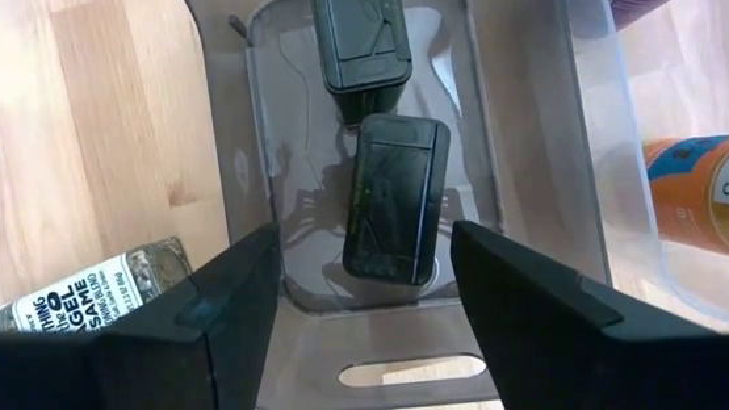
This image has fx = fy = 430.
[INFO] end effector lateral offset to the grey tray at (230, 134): left: 6.1 cm
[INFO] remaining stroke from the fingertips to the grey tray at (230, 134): 13.7 cm
